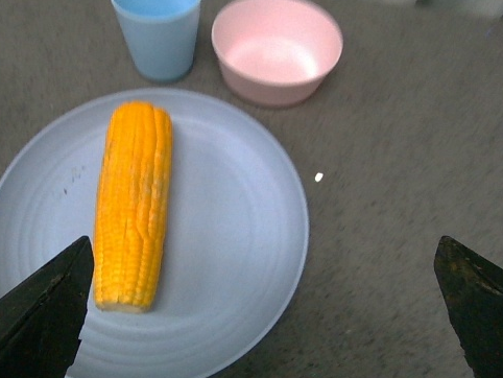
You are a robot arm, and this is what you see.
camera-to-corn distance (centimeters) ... 27.7
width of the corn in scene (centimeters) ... 4.6
